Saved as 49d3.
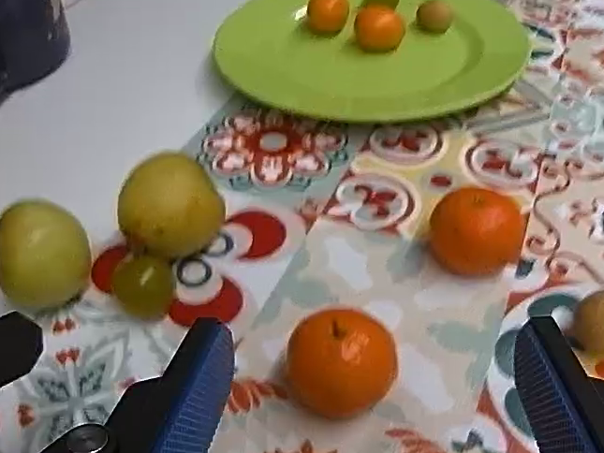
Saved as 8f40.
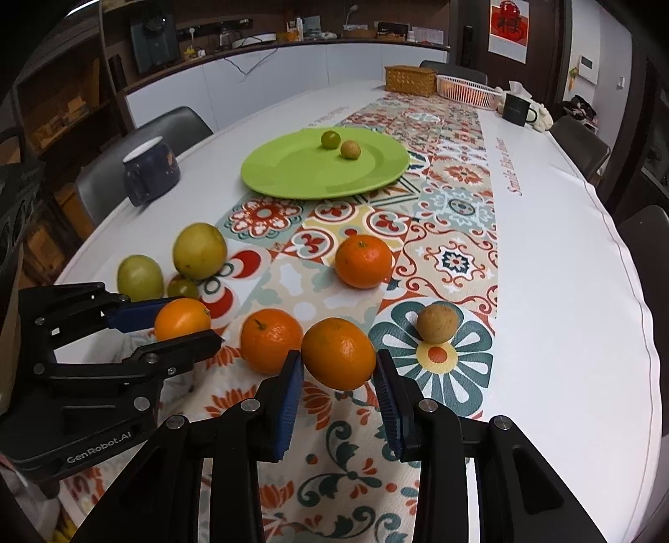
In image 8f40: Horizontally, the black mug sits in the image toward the left.
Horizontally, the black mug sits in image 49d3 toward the left.
